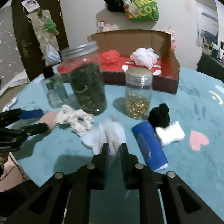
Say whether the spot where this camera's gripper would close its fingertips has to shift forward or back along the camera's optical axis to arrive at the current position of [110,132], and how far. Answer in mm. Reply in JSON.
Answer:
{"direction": "forward", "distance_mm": 20}

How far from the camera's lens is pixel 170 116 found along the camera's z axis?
0.173m

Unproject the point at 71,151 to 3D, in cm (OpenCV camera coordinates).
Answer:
(-6.3, 5.9, 14.7)

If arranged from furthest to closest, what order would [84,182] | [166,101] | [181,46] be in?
[181,46] → [166,101] → [84,182]

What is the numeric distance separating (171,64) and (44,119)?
0.384m

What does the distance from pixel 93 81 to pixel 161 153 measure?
0.452 ft

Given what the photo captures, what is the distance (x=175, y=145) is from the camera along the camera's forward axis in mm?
131

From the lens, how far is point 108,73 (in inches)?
9.44

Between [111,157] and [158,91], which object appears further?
[158,91]

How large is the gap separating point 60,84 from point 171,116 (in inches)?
9.23

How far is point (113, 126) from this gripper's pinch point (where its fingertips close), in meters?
0.036

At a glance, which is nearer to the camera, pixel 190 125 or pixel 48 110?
pixel 190 125

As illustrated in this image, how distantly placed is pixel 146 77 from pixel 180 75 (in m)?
0.268

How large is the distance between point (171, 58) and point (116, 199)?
0.384 meters

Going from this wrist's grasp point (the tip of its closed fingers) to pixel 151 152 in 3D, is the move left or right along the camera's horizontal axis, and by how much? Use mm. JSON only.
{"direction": "right", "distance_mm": 46}

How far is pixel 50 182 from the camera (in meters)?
0.052

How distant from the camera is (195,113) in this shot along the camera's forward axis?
16.8 cm

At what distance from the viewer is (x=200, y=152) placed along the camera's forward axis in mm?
112

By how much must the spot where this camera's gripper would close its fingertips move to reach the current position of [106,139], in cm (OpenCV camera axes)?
(-1.1, -0.8, 1.7)

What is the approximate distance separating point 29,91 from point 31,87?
42 millimetres

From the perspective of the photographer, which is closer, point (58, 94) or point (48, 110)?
point (58, 94)

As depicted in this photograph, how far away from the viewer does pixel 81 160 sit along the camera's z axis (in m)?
0.135

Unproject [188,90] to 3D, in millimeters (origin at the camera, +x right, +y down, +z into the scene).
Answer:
(206, -61, 227)

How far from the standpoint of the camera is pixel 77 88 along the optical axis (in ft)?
0.507

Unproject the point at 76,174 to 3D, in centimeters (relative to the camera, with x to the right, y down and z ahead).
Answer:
(-2.6, 4.4, 6.3)

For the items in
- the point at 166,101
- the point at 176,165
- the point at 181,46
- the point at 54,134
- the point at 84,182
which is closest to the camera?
the point at 84,182

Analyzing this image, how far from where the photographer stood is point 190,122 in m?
0.155
